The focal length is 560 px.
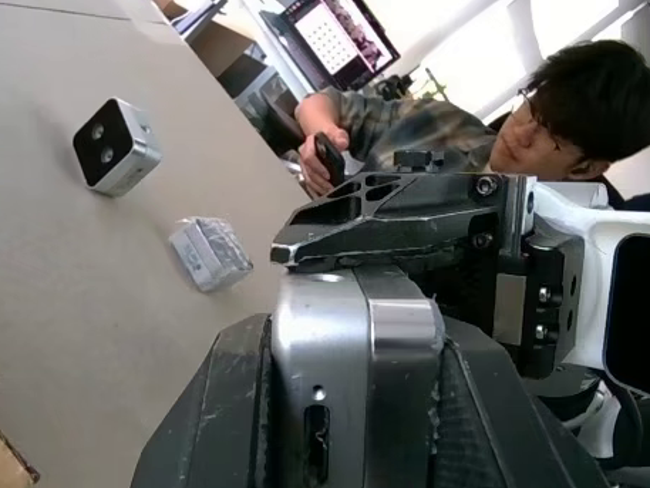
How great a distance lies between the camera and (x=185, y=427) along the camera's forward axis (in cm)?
6.4

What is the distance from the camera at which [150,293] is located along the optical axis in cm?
28.8

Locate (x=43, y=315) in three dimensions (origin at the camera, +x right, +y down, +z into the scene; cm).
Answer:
(-11.4, 2.9, 21.7)

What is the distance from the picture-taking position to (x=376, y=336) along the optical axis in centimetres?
7.6

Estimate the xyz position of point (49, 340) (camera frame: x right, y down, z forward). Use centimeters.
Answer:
(-10.9, 3.8, 21.1)

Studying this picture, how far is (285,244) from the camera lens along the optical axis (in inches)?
3.80

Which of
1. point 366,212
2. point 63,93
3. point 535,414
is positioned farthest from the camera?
point 63,93

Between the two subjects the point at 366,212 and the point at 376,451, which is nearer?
the point at 376,451

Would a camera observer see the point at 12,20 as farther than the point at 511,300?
Yes

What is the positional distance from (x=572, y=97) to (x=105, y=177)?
802mm

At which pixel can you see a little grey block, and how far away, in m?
(209, 253), 0.329 m

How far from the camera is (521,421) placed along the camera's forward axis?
6.4 centimetres

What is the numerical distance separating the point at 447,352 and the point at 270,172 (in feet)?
1.72

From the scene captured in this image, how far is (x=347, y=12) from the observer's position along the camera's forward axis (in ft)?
4.79

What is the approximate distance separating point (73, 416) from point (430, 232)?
154 millimetres

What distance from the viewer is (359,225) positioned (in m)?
0.10

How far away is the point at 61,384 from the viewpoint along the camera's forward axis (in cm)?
20.3

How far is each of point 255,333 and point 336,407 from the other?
0.02 metres
